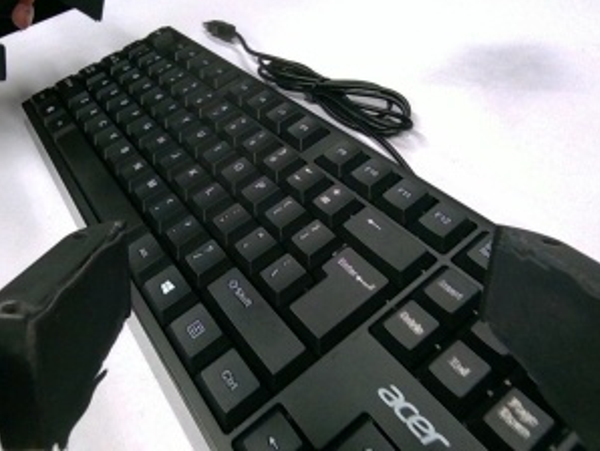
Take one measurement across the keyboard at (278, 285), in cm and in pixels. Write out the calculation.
Physical size ≈ 12.9 cm
Endpoints: (158, 351), (446, 194)
Size in pixels = √((446 − 158)² + (351 − 194)²) = 328 px
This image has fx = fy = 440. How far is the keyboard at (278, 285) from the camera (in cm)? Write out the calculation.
Distance = focal length × physical size / size in pixels = 440 × 12.9 / 328 = 17.3 cm
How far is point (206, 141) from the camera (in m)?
0.231
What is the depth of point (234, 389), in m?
0.143
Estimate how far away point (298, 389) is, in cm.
14.0
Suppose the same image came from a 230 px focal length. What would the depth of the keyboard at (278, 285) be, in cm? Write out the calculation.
Distance = focal length × physical size / size in pixels = 230 × 12.9 / 328 = 9.0 cm
